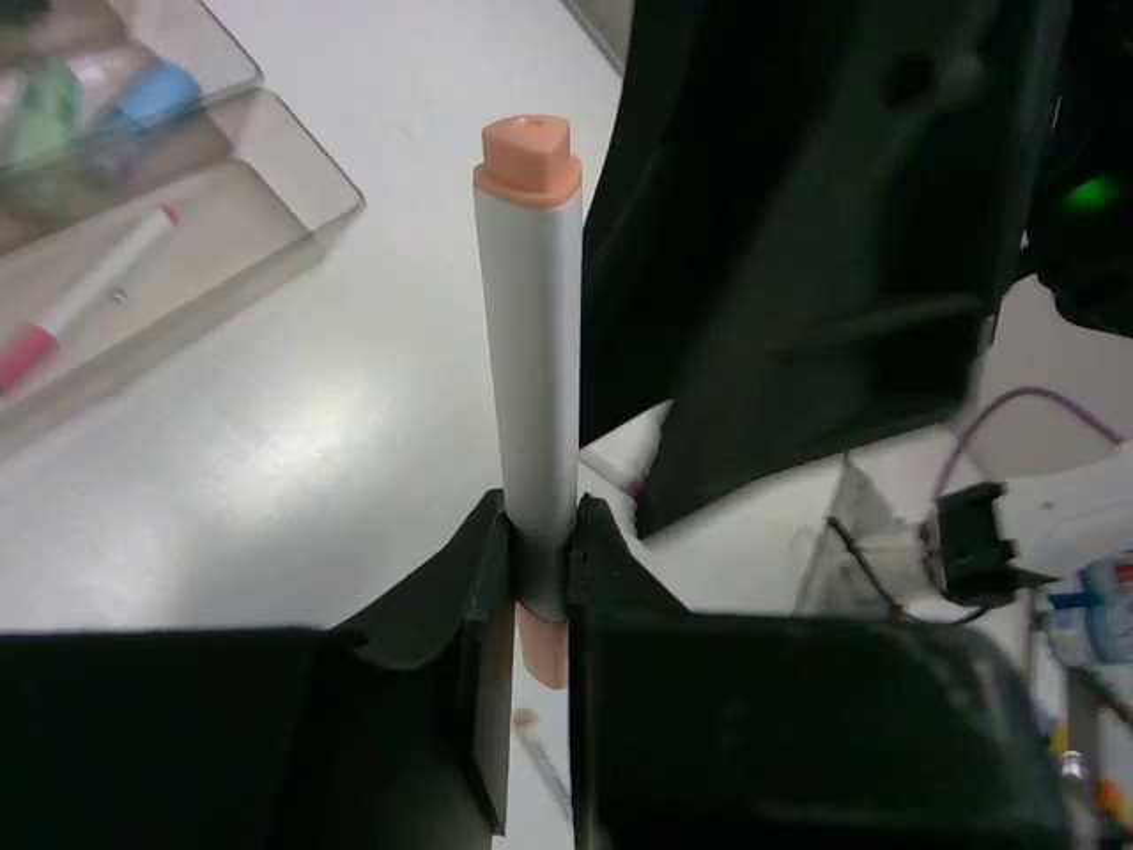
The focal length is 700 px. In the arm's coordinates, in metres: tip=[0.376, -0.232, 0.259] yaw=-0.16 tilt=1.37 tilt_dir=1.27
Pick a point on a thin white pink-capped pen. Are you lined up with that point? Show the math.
Thin white pink-capped pen: pixel (32, 344)
Where the gripper would land if lowered straight down: (541, 512)
Offset right in the image ≈ -0.130 m
Offset up in the image ≈ 0.124 m
Image right, in the arm's axes = (cos(yaw), sin(yaw)) = (cos(-0.16), sin(-0.16)) = (0.987, -0.159)
Image up, in the arm's axes = (-sin(yaw), cos(yaw)) = (0.159, 0.987)
Move = offset right · image right + offset up · image up = -0.130 · (0.987, -0.159) + 0.124 · (0.159, 0.987) = (-0.109, 0.143) m
New position = tip + move = (0.376, -0.232) + (-0.109, 0.143) = (0.267, -0.089) m
Length of the move = √((-0.109)² + 0.143²) = 0.180 m
Lined up (within 0.02 m)? 0.180 ≥ 0.02, so no
